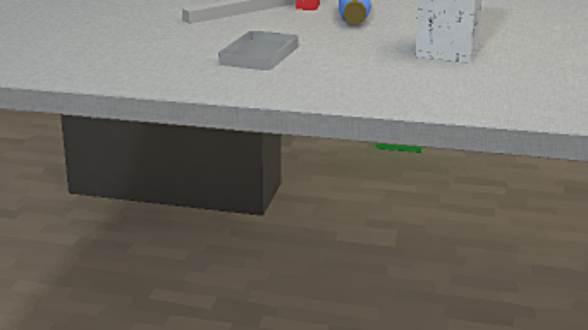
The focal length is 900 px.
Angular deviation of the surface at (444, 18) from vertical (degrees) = 0
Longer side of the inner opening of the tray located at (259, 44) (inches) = 3.7
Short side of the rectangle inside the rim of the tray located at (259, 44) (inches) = 2.3
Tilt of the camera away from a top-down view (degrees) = 65
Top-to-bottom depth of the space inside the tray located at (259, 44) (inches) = 0.4
